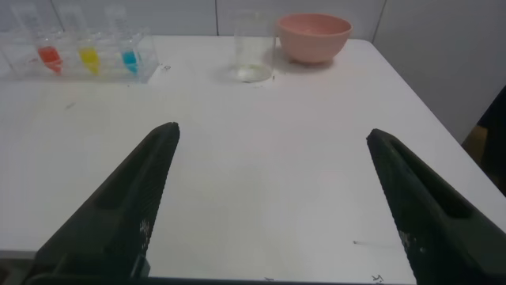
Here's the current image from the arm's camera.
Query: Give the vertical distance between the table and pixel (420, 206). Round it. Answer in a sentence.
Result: It's 16 centimetres up.
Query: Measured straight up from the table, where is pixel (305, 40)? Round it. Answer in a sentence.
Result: It's 6 centimetres up.
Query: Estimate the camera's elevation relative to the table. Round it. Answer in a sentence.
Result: It's 23 centimetres up.
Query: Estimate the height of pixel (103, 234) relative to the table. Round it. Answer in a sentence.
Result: Its height is 16 centimetres.
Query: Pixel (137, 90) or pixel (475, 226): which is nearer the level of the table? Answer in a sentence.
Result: It's pixel (137, 90).
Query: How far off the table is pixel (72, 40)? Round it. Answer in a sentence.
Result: Its height is 7 centimetres.
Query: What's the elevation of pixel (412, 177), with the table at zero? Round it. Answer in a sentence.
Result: Its height is 16 centimetres.
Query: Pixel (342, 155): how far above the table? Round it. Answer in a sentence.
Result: It's 0 centimetres up.
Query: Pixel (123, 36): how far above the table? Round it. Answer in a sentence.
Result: It's 8 centimetres up.
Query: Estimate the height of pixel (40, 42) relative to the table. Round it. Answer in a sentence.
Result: It's 7 centimetres up.
